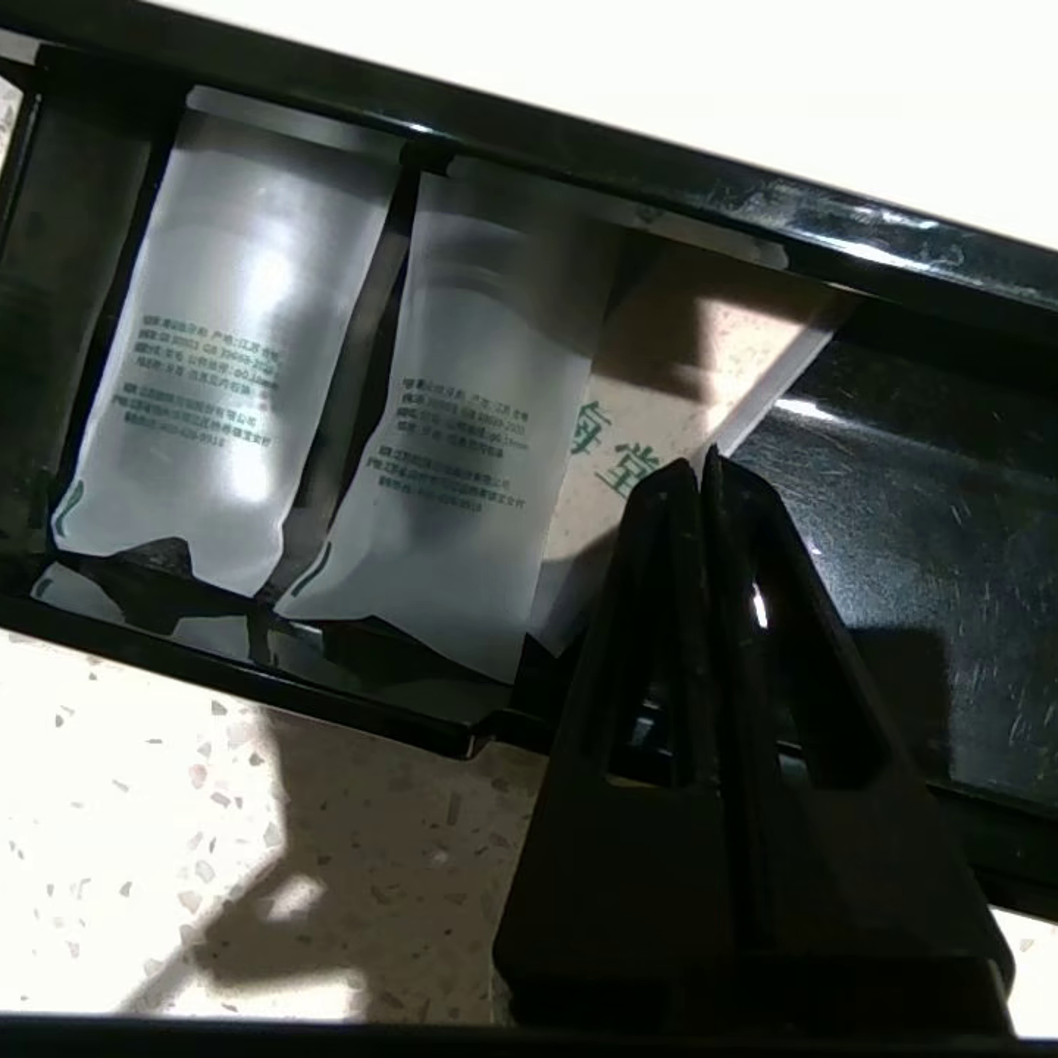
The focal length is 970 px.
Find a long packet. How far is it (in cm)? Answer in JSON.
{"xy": [271, 200], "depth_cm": 14.3}
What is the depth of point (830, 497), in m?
0.165
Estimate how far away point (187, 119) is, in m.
0.146
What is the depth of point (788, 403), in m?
0.164
